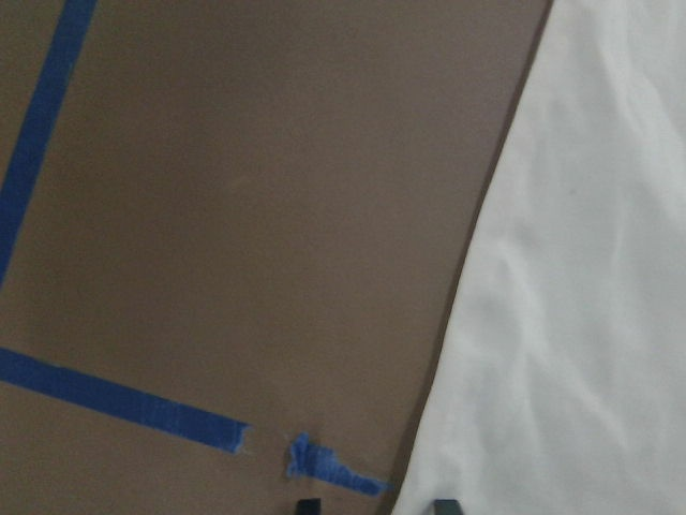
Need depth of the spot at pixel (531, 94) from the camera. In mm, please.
around 162 millimeters
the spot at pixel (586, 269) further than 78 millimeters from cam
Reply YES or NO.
YES
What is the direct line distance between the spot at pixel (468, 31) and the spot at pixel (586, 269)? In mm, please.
around 86 millimeters
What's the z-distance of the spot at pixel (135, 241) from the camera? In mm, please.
around 160 millimeters
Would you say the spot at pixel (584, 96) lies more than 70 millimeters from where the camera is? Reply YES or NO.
YES
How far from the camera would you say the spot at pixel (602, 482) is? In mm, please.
around 157 millimeters
